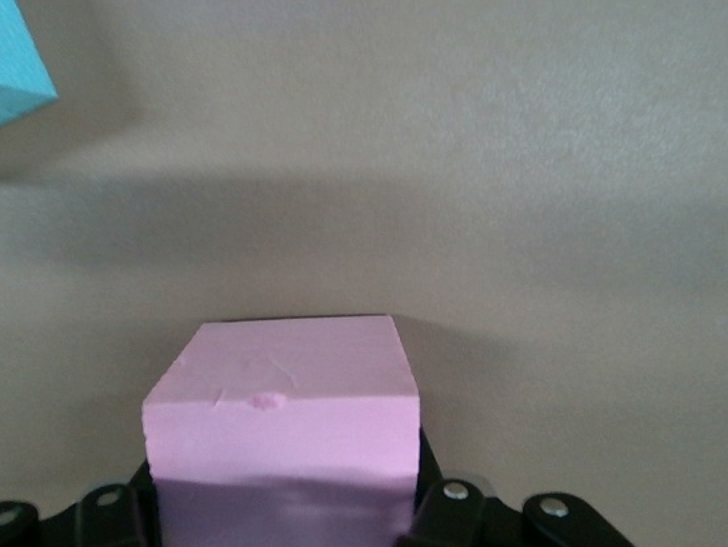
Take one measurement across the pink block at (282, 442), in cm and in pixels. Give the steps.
True size ≈ 6.1 cm
Endpoints: (147, 442), (418, 442)
Size in the image = 418 - 147 = 271 px
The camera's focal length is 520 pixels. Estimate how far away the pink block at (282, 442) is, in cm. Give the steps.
Depth = focal length * true size / size in the image = 520 * 6.1 / 271 = 11.7 cm
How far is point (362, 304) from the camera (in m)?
0.17
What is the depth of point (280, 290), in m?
0.17
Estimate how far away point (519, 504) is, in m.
0.18
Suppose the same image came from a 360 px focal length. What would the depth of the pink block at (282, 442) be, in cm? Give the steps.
Depth = focal length * true size / size in the image = 360 * 6.1 / 271 = 8.1 cm
